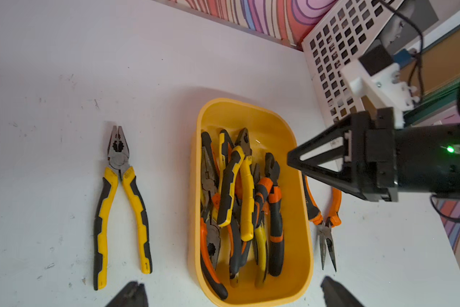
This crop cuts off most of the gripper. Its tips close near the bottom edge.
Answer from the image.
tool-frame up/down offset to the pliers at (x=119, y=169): 0.05 metres down.
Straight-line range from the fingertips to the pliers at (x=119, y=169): 0.24 metres.
